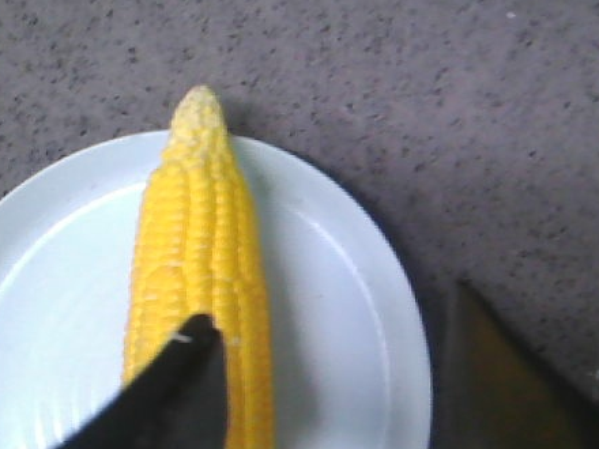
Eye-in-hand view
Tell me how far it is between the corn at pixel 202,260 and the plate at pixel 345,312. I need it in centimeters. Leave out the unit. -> 6.1
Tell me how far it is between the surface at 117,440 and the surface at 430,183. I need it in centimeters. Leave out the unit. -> 19.9
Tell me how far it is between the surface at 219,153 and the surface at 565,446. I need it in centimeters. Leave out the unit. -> 17.3
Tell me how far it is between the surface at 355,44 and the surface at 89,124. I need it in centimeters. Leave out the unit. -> 11.6
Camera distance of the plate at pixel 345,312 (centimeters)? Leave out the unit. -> 24.6
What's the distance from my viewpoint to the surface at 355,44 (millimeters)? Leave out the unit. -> 277
